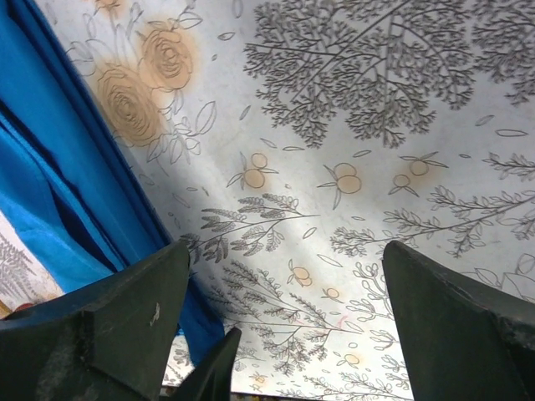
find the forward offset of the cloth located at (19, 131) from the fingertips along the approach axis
95 mm

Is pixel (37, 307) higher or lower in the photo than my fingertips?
Lower

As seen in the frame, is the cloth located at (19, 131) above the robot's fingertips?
Yes

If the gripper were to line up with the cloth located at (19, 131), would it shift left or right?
Left

